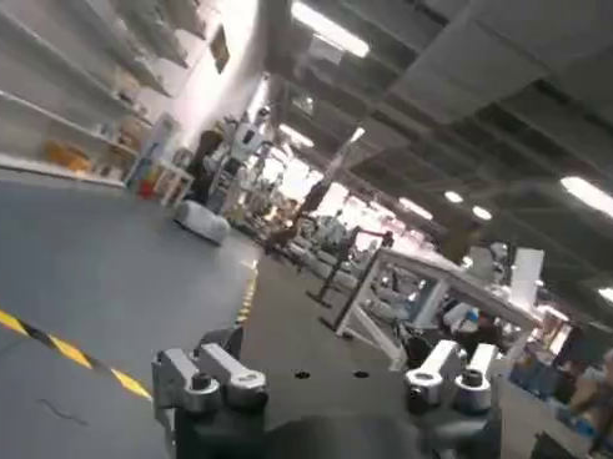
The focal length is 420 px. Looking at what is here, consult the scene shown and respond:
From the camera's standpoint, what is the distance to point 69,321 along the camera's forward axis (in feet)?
3.999

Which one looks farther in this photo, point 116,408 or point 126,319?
point 126,319

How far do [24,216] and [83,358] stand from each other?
3.958ft

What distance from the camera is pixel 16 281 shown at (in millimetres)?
1272

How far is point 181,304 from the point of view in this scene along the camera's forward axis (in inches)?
76.88

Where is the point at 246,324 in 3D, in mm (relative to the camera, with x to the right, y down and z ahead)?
(-328, 522, 2251)

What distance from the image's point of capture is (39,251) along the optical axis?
1.618 metres

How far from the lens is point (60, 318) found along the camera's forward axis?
1.199 metres

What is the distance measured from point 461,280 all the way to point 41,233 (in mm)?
1920

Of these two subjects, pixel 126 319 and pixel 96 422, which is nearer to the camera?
pixel 96 422

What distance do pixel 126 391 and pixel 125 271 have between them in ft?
3.456

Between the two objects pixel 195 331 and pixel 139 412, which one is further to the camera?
pixel 195 331

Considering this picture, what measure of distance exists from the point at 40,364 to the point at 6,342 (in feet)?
0.332

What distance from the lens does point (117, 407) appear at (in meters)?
0.950

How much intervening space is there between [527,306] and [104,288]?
1816mm

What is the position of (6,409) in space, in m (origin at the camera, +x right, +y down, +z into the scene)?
(-0.564, 0.339, 0.762)

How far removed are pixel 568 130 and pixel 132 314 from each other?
440.4 cm

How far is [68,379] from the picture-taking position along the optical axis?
0.946 meters

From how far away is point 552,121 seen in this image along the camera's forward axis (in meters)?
4.161

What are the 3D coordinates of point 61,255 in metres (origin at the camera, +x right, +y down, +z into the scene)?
(-1.023, 0.107, 1.711)

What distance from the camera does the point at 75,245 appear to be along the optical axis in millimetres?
1934
